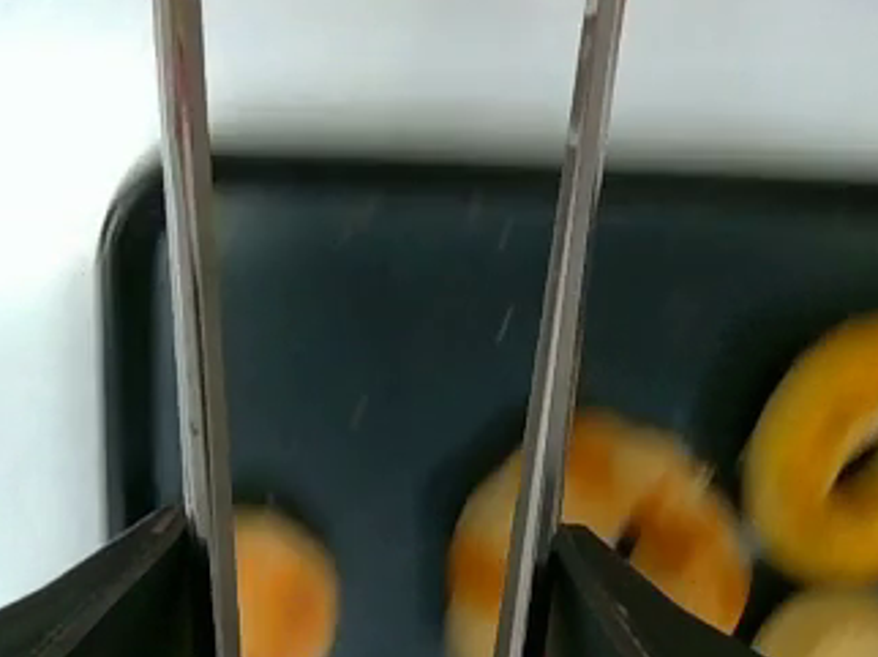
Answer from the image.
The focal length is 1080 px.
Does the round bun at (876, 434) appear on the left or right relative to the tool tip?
right
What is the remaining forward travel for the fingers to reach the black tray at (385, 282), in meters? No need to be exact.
0.18 m
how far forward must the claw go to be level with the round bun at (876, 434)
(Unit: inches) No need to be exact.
6 in
